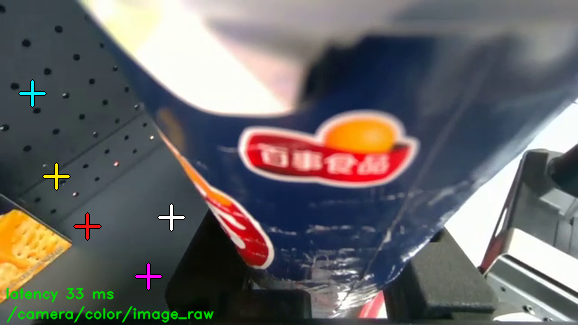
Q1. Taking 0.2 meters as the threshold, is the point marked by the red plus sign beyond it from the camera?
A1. yep

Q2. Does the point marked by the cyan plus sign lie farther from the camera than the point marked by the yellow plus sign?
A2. nope

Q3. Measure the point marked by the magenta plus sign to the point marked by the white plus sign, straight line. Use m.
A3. roughly 0.063 meters

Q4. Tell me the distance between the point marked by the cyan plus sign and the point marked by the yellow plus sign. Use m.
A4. roughly 0.085 meters

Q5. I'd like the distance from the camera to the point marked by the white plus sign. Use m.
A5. roughly 0.313 meters

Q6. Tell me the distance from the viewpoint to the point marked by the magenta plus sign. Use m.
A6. roughly 0.276 meters

